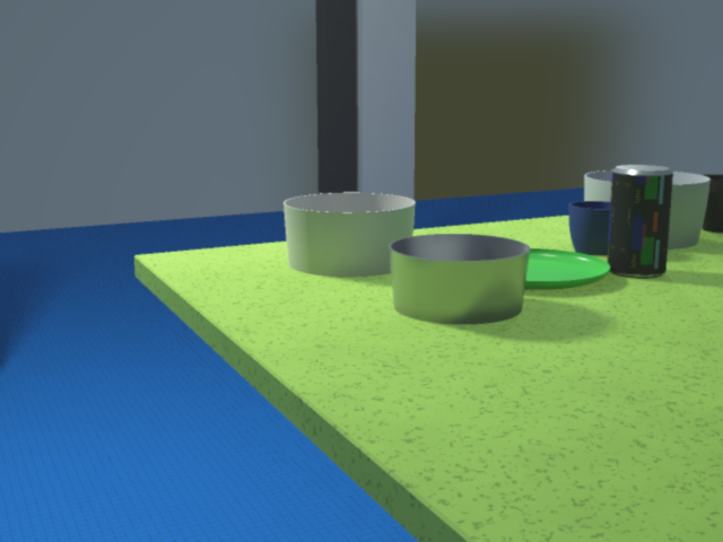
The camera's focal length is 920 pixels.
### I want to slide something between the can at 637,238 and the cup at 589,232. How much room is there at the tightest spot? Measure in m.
about 0.054 m

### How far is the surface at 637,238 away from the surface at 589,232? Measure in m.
about 0.126 m

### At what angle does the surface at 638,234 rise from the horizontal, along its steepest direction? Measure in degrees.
about 90 degrees

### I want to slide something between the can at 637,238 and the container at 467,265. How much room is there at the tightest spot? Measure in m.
about 0.164 m

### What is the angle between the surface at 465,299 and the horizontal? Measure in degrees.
about 85 degrees

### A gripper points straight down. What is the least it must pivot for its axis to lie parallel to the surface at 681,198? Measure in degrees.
about 3 degrees

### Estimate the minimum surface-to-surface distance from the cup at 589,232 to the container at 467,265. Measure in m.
about 0.232 m

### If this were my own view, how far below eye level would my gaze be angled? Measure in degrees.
about 13 degrees

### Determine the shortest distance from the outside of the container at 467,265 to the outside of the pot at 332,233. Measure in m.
about 0.085 m

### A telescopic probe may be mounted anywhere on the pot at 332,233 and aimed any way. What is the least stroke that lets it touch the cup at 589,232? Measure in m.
about 0.207 m

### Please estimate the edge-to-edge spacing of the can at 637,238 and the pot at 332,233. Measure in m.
about 0.225 m

